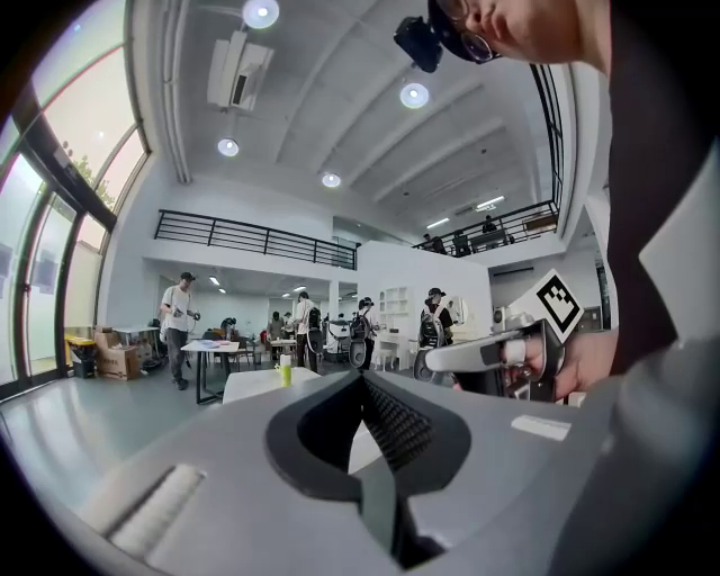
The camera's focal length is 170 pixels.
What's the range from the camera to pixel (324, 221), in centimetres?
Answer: 563.3 centimetres
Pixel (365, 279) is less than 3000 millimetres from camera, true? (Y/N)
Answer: N
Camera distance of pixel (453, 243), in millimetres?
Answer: 5106 millimetres
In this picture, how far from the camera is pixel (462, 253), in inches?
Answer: 195.5 inches
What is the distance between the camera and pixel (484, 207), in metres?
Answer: 6.023 metres
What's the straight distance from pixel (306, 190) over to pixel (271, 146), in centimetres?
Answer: 181.5 centimetres
